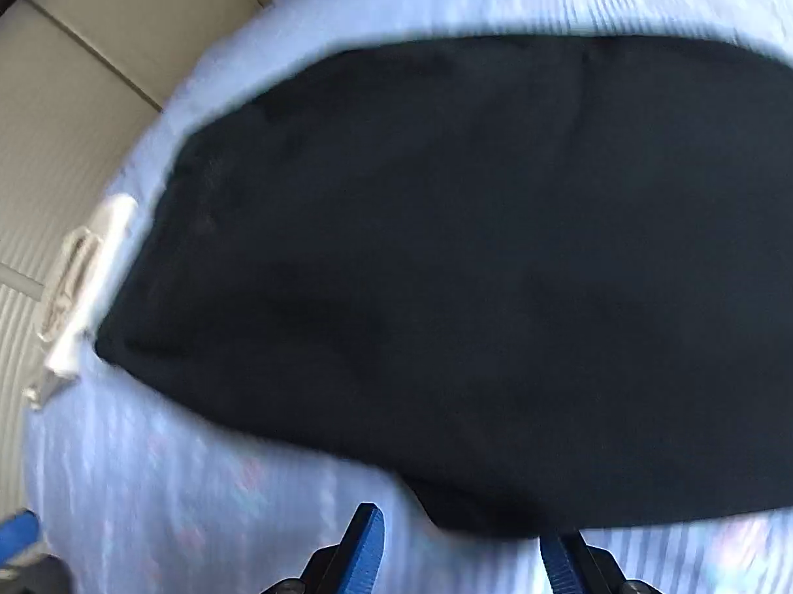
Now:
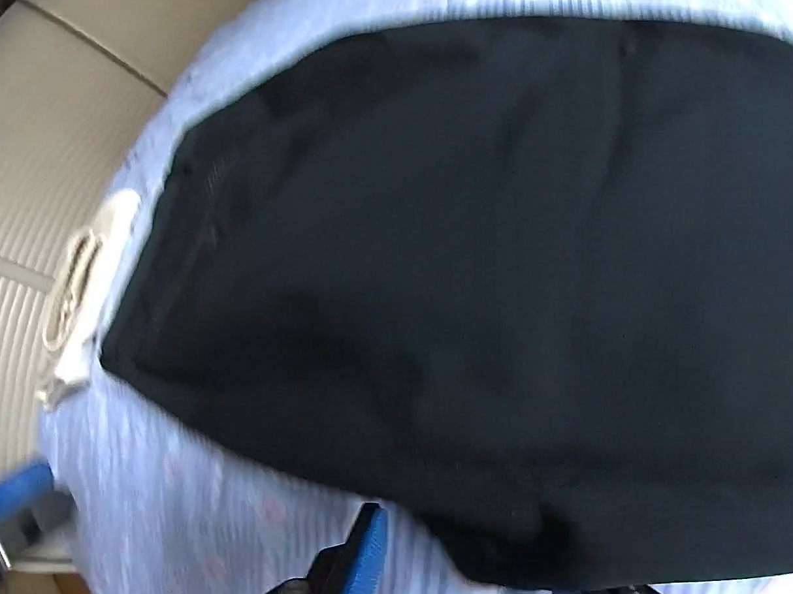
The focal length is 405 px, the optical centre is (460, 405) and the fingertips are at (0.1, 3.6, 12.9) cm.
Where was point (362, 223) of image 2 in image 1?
[342, 217]
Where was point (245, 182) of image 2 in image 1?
[241, 179]
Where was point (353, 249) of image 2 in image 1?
[333, 238]
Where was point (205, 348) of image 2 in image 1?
[195, 329]
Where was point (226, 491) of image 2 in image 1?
[210, 463]
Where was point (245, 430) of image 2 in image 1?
[230, 402]
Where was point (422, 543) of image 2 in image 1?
[395, 496]
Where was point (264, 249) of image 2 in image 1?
[255, 239]
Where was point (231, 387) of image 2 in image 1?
[218, 362]
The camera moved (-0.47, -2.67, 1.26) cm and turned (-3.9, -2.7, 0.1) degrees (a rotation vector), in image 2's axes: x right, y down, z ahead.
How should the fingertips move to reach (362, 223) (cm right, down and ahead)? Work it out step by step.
In image 1: (342, 217)
Lens distortion: too large to triangulate
Depth by eye ≈ 15.8 cm
Right of the camera ≈ -4.2 cm
Down from the camera ≈ -7.8 cm
From the fingertips = (right, down, depth) - fingertips = (-4.2, -7.8, 15.8) - (0.1, 3.6, 12.9) = (-4.3, -11.4, 2.9) cm
Between the fingers? no
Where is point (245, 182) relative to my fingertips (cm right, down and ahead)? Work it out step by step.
In image 1: (241, 179)
Lens distortion: too large to triangulate
Depth by eye ≈ 19.5 cm
Right of the camera ≈ -13.2 cm
Down from the camera ≈ -13.7 cm
From the fingertips = (right, down, depth) - fingertips = (-13.2, -13.7, 19.5) - (0.1, 3.6, 12.9) = (-13.3, -17.3, 6.6) cm
Between the fingers? no
